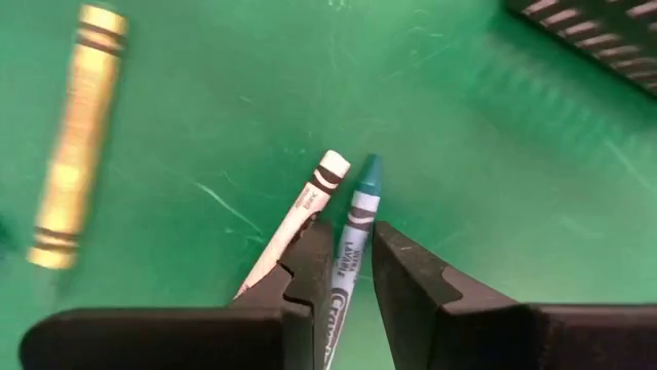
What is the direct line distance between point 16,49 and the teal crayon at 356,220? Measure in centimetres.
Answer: Close to 11.8 cm.
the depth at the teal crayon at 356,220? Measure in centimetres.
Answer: The depth is 10.8 cm.
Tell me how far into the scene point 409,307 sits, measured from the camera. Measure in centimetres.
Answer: Roughly 7.5 cm from the viewpoint.
